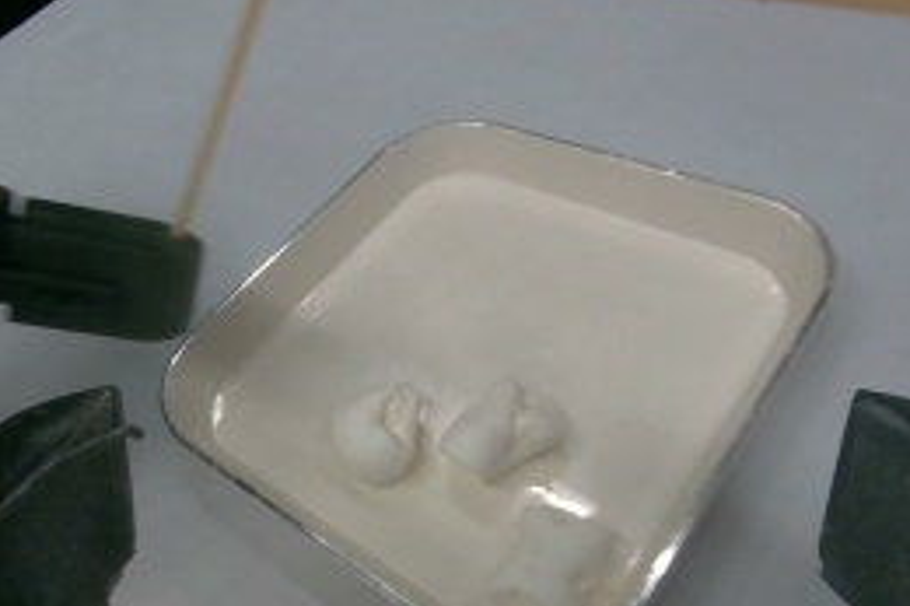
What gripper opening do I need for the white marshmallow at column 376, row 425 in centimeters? 2.2 centimeters
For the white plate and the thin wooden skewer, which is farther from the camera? the thin wooden skewer
